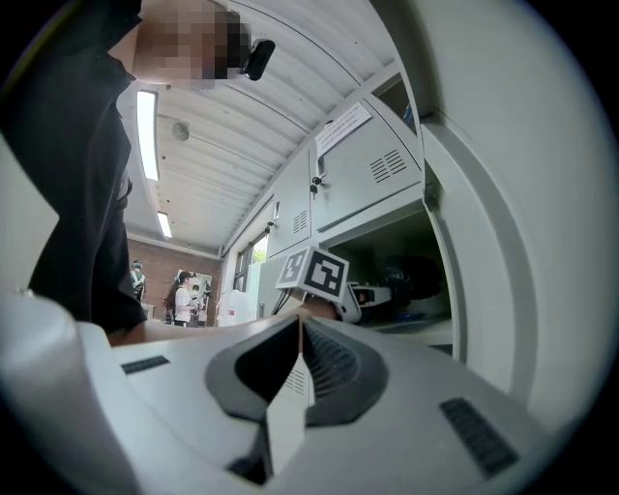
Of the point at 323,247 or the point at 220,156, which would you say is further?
the point at 220,156

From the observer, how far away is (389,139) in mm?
260

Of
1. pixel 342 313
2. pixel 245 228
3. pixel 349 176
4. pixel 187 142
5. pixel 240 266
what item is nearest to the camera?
pixel 342 313

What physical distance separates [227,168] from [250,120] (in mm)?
833

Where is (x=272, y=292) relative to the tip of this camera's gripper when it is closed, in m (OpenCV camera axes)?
(-0.109, 0.101, 0.363)

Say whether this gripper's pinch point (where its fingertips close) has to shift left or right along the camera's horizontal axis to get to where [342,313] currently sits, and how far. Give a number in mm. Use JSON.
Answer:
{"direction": "right", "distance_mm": 54}

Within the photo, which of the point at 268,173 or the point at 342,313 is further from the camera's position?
the point at 268,173

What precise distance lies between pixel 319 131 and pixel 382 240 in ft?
5.034

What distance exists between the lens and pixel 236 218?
3024mm

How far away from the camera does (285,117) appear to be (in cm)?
126.1

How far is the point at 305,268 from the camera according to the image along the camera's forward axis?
0.187 m

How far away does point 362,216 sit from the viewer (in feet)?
0.941

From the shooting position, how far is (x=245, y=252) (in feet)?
12.344

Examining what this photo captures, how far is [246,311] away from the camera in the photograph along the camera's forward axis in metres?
1.471

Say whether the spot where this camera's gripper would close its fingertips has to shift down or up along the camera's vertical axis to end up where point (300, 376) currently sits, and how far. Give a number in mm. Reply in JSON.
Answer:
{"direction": "down", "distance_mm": 268}

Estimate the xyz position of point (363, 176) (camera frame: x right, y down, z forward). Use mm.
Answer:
(128, -160, 301)

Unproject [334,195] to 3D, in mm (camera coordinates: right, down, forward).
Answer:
(70, -131, 360)

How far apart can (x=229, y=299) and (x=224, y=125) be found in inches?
79.16

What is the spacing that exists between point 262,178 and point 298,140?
0.820 m

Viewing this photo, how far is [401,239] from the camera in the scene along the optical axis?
1.081 ft

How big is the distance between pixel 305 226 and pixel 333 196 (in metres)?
0.128

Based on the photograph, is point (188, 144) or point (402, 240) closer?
point (402, 240)

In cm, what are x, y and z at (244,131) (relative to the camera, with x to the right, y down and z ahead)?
(-72.9, -133.9, 136.6)

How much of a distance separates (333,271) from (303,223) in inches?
11.11

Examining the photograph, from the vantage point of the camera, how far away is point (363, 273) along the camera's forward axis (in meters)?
0.448

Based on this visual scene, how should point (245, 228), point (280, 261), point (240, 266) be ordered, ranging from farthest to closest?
point (240, 266) → point (245, 228) → point (280, 261)

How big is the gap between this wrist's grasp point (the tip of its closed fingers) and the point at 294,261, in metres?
0.115
